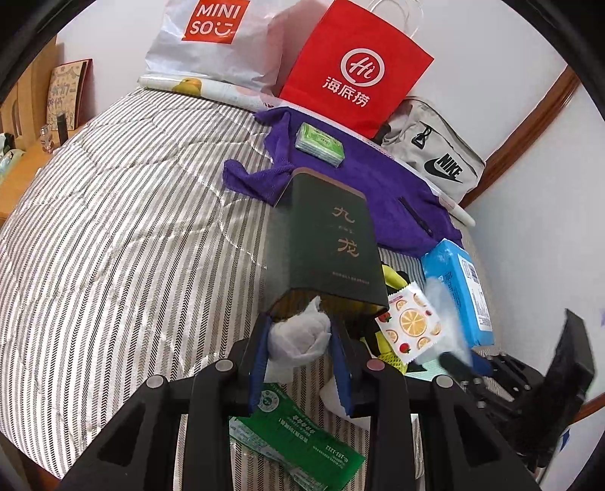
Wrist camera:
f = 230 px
I need to know which is nearer the camera, the point at (119, 345) or the point at (490, 307). point at (119, 345)
Give a pixel on a small green tissue pack, and its distance along the optical axis in cm. (319, 143), 30.3 centimetres
How far is the crumpled white tissue wad @ (298, 336) from where the picture was taken (cm)? Digits only. 10.6
How much distance separates the camera from the point at (137, 338) (cm)? Digits only. 12.4
Give a pixel on the purple towel, and its distance along the optical axis in cm. (378, 185), 37.3 centimetres
What's the camera depth reading for the dark green box (cm)? Digits only. 15.4
